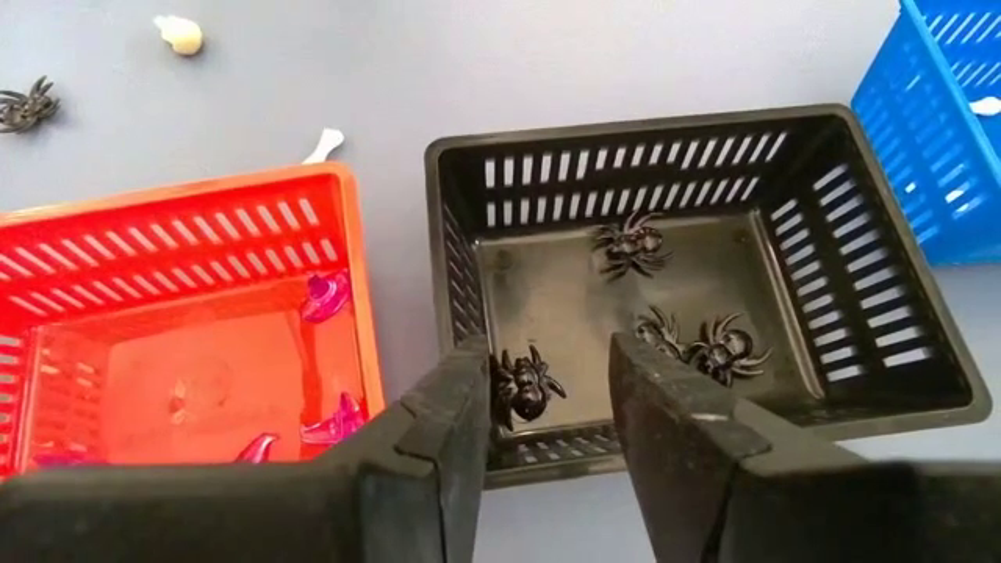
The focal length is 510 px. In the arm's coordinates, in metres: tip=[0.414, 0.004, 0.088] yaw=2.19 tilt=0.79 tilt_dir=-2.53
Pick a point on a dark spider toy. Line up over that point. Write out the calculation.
Dark spider toy: pixel (523, 385)
Where the gripper would land: (525, 431)
Gap right in the picture ≈ -0.001 m
Gap up in the picture ≈ 0.018 m
Picture right, in the arm's axes = (cos(yaw), sin(yaw)) = (cos(2.19), sin(2.19)) = (-0.580, 0.814)
Picture up, in the arm's axes = (-sin(yaw), cos(yaw)) = (-0.814, -0.580)
Move = gap right × picture right + gap up × picture up = -0.001 × (-0.580, 0.814) + 0.018 × (-0.814, -0.580) = (-0.014, -0.011) m
Goal = tip + move = (0.414, 0.004) + (-0.014, -0.011) = (0.400, -0.007) m
Distance to move = √((-0.014)² + (-0.011)²) = 0.018 m
Lined up already (within 0.02 m)? 0.018 < 0.02, so yes
